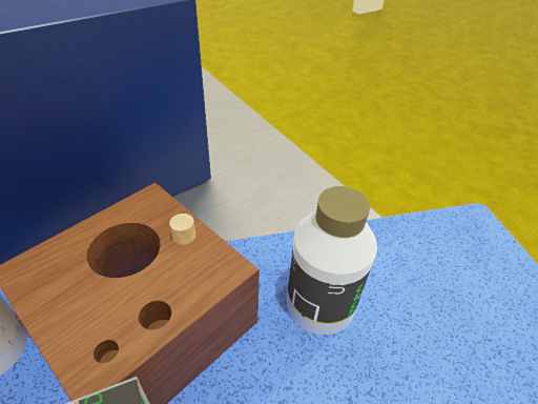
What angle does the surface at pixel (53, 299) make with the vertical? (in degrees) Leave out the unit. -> 90
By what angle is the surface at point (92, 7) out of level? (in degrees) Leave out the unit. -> 0
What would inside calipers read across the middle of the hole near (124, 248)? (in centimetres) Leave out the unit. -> 4
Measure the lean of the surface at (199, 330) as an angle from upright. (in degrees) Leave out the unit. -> 0
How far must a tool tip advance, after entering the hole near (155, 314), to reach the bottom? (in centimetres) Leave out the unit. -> 2
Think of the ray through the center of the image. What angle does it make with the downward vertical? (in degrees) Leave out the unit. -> 46
